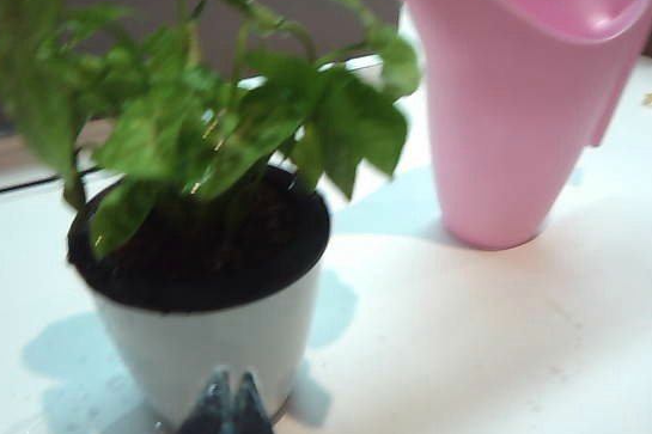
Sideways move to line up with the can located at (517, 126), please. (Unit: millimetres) Probably 168 millimetres right.
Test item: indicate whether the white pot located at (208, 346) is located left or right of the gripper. Easy: left.
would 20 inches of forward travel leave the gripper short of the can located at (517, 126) no
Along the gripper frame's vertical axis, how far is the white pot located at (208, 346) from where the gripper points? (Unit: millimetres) It's 107 millimetres down.
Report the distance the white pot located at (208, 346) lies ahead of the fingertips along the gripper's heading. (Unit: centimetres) About 11.2 centimetres.
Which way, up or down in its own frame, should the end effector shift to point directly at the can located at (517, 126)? Move down.
